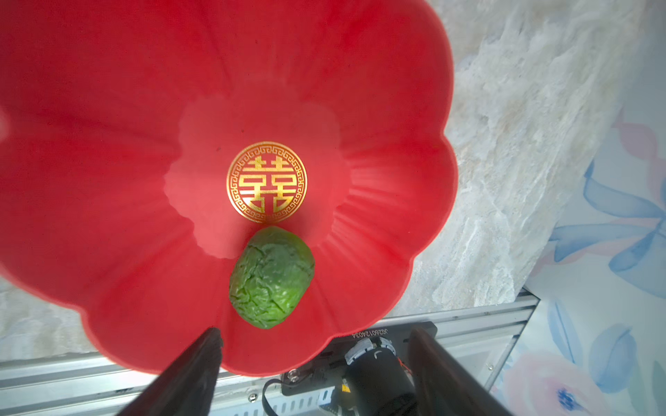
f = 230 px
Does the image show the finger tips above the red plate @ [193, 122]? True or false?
False.

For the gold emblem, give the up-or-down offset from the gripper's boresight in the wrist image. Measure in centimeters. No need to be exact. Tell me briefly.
About 3 cm up.

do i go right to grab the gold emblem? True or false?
False.

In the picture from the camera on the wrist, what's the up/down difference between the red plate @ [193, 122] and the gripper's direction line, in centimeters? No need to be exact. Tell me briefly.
7 cm up relative to the gripper axis.

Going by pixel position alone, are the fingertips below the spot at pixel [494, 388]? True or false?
False.

